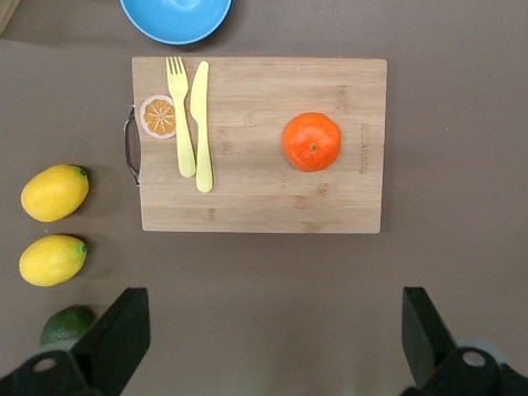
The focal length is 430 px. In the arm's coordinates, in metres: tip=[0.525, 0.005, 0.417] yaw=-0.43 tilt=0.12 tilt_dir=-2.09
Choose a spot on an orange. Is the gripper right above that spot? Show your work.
Orange: at (312, 138)
Going straight down, the gripper lands at: (299, 122)
Gap right in the picture ~ 0.016 m
Gap up in the picture ~ -0.016 m
Picture right, in the arm's axes = (cos(yaw), sin(yaw)) = (cos(-0.43), sin(-0.43)) = (0.909, -0.417)
Picture up, in the arm's axes = (-sin(yaw), cos(yaw)) = (0.417, 0.909)
Move = gap right * picture right + gap up * picture up = 0.016 * (0.909, -0.417) + (-0.016) * (0.417, 0.909) = (0.008, -0.021) m
New position = tip + move = (0.525, 0.005) + (0.008, -0.021) = (0.533, -0.016) m
Distance to move = sqrt(0.008**2 + (-0.021)**2) = 0.022 m
Lined up (within 0.02 m)? 0.022 >= 0.02, so no
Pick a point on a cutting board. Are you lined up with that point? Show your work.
Cutting board: at (260, 195)
Going straight down, the gripper lands at: (299, 122)
Gap right in the picture ~ -0.056 m
Gap up in the picture ~ -0.107 m
Picture right, in the arm's axes = (cos(yaw), sin(yaw)) = (cos(-0.43), sin(-0.43)) = (0.909, -0.417)
Picture up, in the arm's axes = (-sin(yaw), cos(yaw)) = (0.417, 0.909)
Move = gap right * picture right + gap up * picture up = -0.056 * (0.909, -0.417) + (-0.107) * (0.417, 0.909) = (-0.096, -0.074) m
New position = tip + move = (0.525, 0.005) + (-0.096, -0.074) = (0.429, -0.069) m
Distance to move = sqrt((-0.096)**2 + (-0.074)**2) = 0.121 m
Lined up (within 0.02 m)? 0.121 >= 0.02, so no
